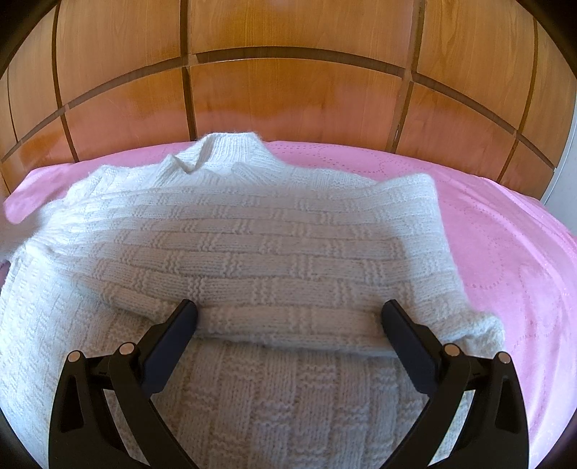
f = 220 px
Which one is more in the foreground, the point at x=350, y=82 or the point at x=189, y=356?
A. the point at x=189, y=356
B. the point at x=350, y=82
A

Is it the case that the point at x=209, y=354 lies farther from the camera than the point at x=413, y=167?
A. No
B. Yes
A

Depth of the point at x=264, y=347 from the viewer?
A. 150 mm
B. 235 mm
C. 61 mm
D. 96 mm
D

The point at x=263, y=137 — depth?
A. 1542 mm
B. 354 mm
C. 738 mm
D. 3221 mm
B

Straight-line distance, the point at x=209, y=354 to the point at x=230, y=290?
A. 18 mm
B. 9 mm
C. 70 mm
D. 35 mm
D

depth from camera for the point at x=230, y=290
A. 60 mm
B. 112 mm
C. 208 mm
B

